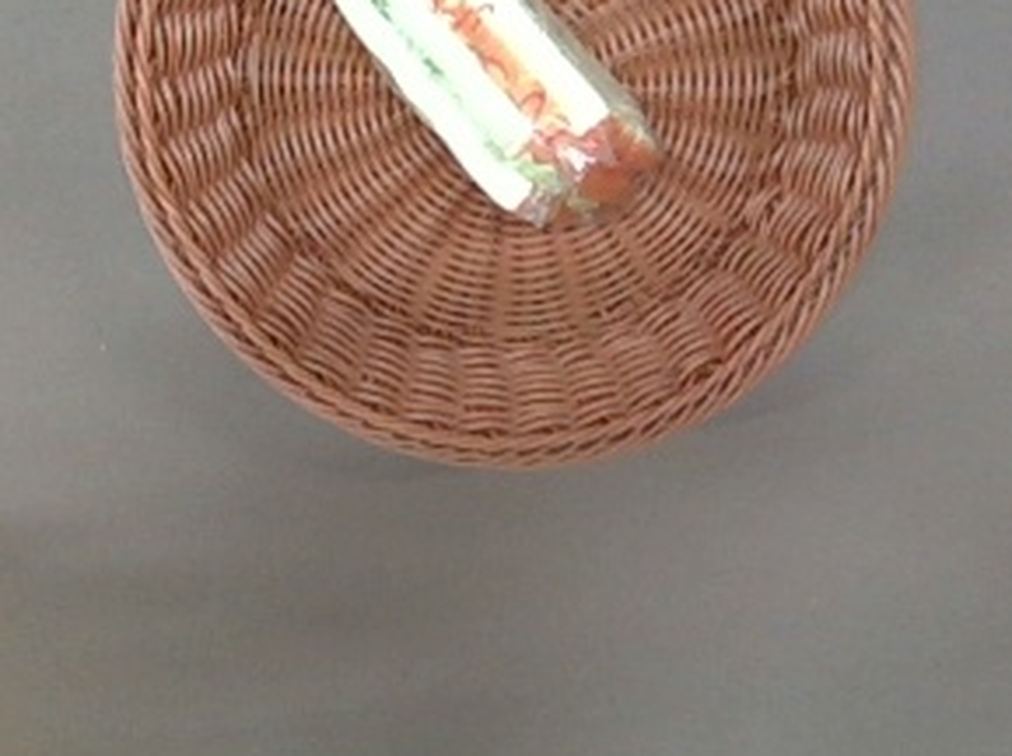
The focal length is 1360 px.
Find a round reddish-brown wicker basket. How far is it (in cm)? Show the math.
Pixel: (264, 267)
Opposite edges: (113, 56), (912, 56)
Span in the image = 912 − 113 = 799 px
Actual span ≈ 29.0 cm
Distance from the camera = focal length × actual span / span in the image = 1360 × 29.0 / 799 = 49.4 cm
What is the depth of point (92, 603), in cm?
62.8
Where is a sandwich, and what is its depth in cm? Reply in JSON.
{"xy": [488, 57], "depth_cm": 44.6}
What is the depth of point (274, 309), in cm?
54.3
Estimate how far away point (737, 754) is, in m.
0.65
